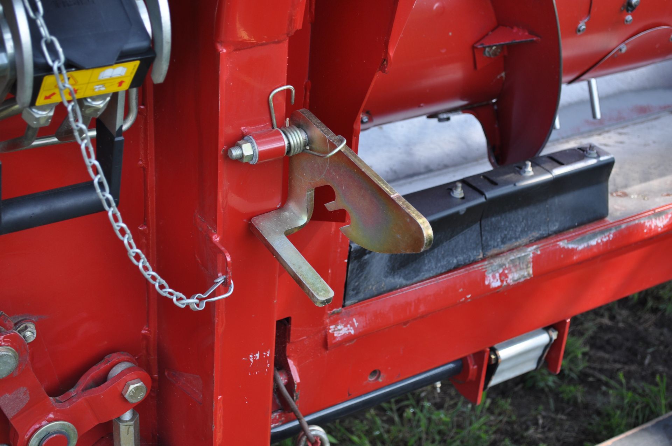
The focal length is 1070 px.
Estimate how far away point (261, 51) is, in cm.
110.1
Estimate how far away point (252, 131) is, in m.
1.130
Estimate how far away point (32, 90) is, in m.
0.979
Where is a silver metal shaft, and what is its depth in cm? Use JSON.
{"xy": [594, 99], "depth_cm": 215.8}
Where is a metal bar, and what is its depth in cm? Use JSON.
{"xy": [92, 131], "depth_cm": 111.0}
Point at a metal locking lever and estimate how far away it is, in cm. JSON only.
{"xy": [352, 196], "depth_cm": 115.5}
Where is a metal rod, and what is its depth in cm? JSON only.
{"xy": [369, 400], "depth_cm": 162.7}
